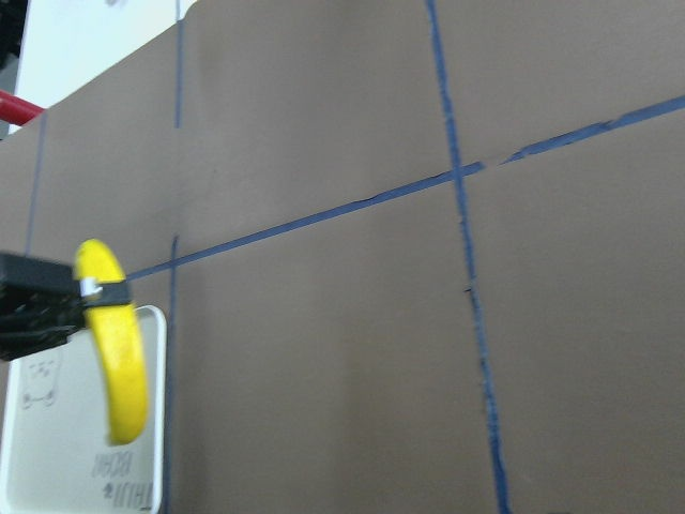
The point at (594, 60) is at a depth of 42.2 cm.
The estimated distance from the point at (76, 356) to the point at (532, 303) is 66.4 cm.
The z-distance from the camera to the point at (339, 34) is 58.9 cm.
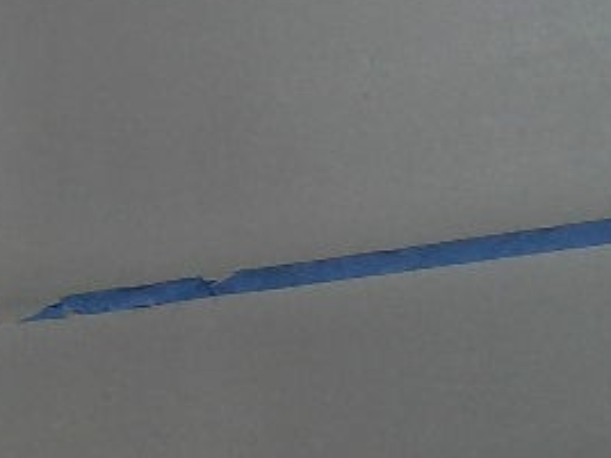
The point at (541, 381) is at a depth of 41.2 cm.
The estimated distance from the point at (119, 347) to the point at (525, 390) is 16.7 cm.
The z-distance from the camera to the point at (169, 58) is 48.7 cm.
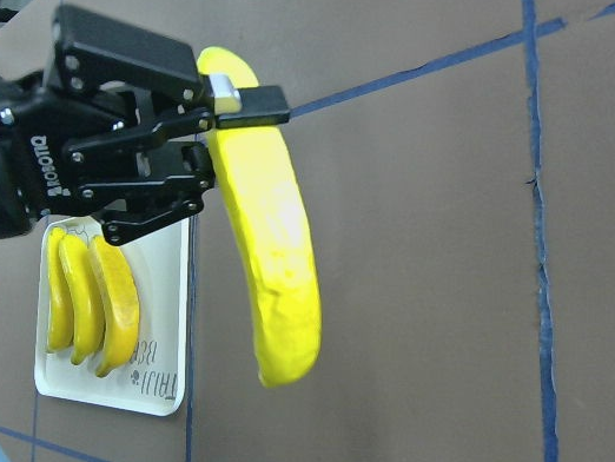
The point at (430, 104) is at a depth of 45.6 cm.
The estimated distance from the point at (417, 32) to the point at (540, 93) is 13.0 cm.
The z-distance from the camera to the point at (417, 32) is 47.3 cm.
